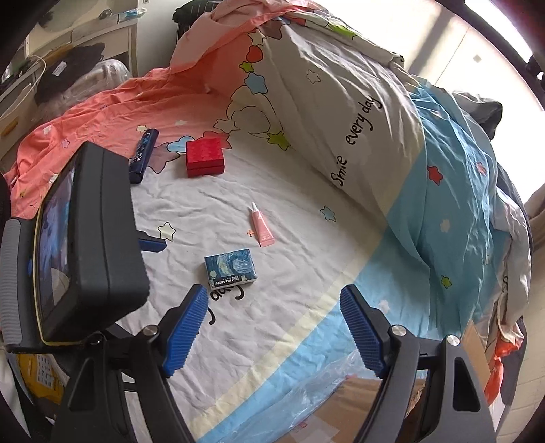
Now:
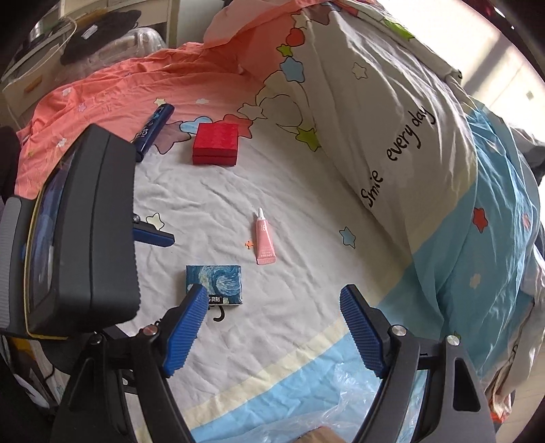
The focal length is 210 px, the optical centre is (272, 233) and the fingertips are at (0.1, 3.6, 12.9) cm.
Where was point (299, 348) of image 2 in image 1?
[311, 308]
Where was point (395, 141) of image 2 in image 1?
[351, 129]
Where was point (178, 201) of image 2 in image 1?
[183, 209]
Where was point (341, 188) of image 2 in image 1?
[314, 176]
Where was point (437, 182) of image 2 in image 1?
[392, 153]
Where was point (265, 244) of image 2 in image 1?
[264, 230]
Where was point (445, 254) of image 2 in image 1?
[412, 209]
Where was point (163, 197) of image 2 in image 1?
[169, 208]
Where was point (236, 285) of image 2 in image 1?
[249, 264]
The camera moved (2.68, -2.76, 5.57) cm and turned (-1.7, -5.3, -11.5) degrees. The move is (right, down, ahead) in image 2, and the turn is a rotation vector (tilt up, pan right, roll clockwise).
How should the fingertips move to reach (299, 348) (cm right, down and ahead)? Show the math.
Same point in image 1: (311, 308)
Lens distortion: too large to triangulate
Depth by eye ≈ 22.3 cm
Right of the camera ≈ 3.2 cm
Down from the camera ≈ 13.6 cm
Offset = (right, down, depth) - fingertips = (3.2, 13.6, 22.3) - (0.1, 3.6, 12.9) = (3.1, 10.0, 9.4) cm
Between the fingers? no
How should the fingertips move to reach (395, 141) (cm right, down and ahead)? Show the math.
Same point in image 1: (351, 129)
Lens distortion: too large to triangulate
Depth by eye ≈ 23.6 cm
Right of the camera ≈ 17.0 cm
Down from the camera ≈ -12.8 cm
Offset = (right, down, depth) - fingertips = (17.0, -12.8, 23.6) - (0.1, 3.6, 12.9) = (16.9, -16.4, 10.7) cm
Between the fingers? no
